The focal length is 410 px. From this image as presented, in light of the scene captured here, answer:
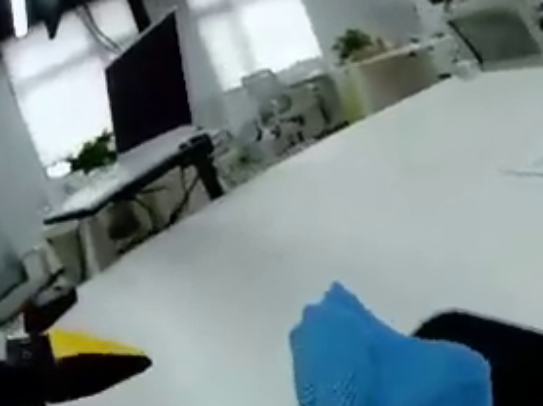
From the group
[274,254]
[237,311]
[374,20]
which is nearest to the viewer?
[237,311]

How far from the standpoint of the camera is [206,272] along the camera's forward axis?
0.431 metres

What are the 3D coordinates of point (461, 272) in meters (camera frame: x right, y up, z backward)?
(0.127, -0.045, -0.251)

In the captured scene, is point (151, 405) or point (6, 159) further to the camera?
point (6, 159)

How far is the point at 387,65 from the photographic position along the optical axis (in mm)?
3364

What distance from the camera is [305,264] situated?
0.355 meters

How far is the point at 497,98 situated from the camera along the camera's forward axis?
0.633m

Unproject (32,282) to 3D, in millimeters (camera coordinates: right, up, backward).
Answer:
(-1494, -446, -2197)

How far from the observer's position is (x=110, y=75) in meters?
0.898

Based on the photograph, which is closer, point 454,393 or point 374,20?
point 454,393

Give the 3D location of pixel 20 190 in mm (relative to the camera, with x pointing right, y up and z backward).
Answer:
(-2558, 182, -3612)

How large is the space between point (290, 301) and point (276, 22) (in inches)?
194.67

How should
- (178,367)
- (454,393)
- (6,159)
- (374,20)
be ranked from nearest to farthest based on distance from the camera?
(454,393) → (178,367) → (6,159) → (374,20)

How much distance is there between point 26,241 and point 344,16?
182.18 inches

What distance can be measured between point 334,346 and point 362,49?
4.047m

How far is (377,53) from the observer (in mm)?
3656

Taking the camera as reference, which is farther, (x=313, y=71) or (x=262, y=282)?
(x=313, y=71)

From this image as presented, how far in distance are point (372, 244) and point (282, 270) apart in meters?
0.084

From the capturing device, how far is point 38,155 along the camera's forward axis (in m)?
3.688

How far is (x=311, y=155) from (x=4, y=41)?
4350mm

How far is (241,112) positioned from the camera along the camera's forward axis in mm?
4579

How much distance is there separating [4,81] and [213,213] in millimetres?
4184

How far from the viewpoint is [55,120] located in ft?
12.297
